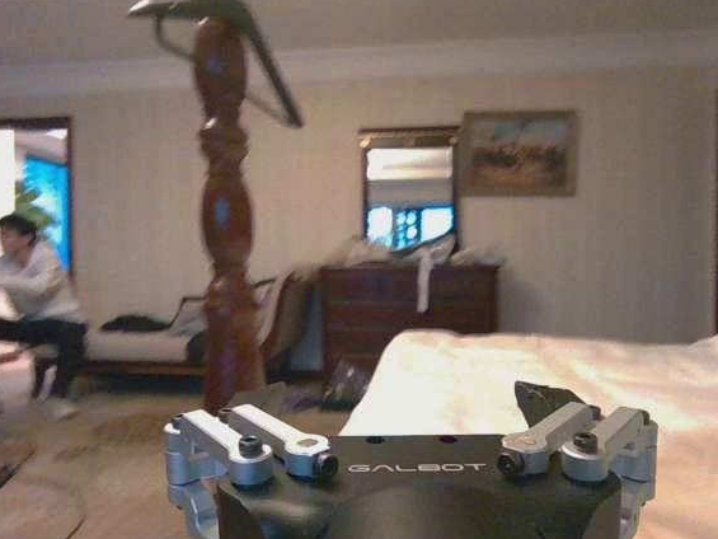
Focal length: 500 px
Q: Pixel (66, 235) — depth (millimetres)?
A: 4133 millimetres, roughly.
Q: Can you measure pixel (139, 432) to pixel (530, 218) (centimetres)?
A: Roughly 289.1 centimetres.
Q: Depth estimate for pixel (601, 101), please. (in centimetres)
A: Approximately 356.0 centimetres.
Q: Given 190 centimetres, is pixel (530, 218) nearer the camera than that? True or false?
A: False.
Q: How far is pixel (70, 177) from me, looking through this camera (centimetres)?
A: Pixel (70, 177) sits about 412.6 centimetres away.
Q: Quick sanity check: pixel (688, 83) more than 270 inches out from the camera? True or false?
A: False.
